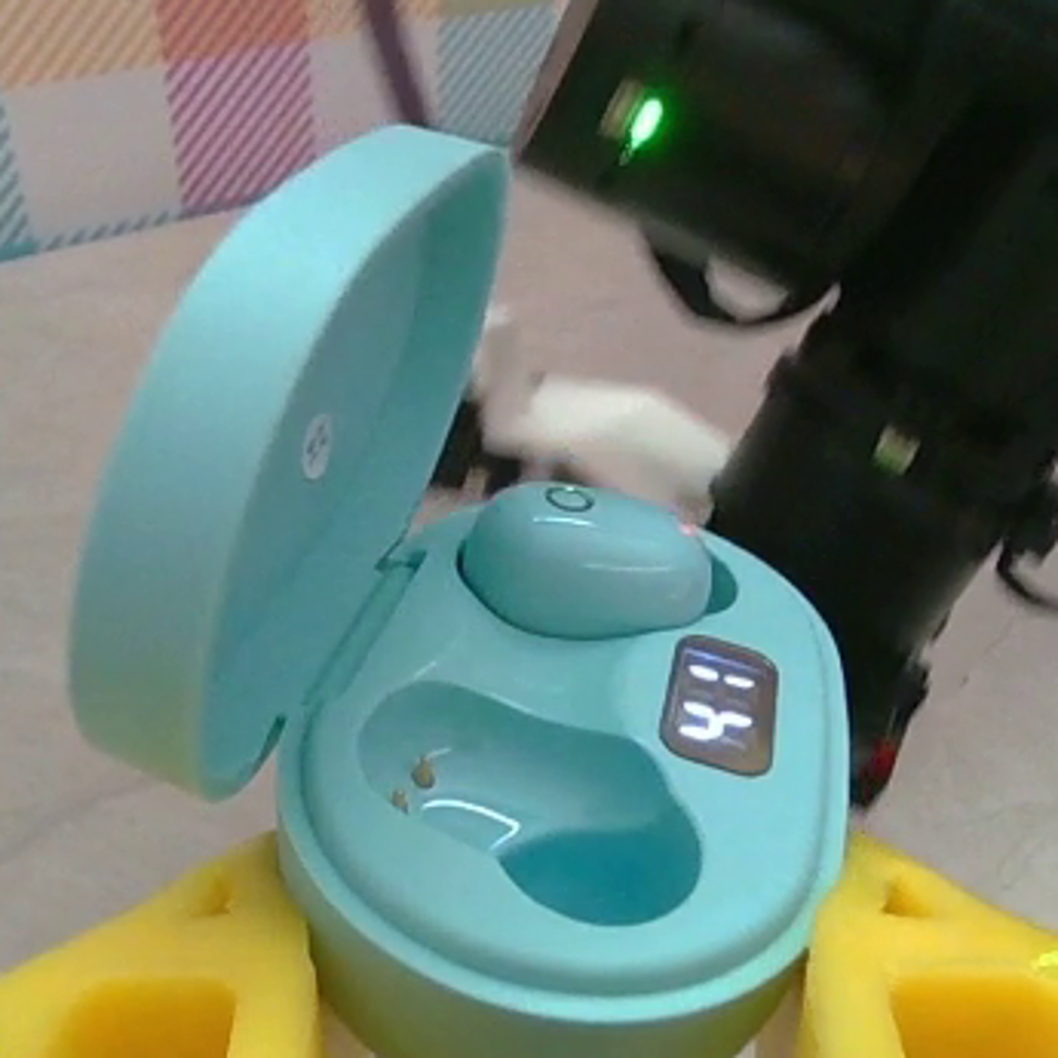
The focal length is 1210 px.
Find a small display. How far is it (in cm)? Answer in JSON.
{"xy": [725, 685], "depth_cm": 9.5}
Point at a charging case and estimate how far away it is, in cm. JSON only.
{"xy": [532, 823], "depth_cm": 8.5}
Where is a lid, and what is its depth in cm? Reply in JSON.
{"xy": [253, 501], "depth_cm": 6.6}
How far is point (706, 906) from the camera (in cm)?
7.4
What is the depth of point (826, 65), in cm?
19.3
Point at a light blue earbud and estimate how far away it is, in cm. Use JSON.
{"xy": [565, 562], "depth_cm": 9.8}
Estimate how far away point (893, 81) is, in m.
0.20
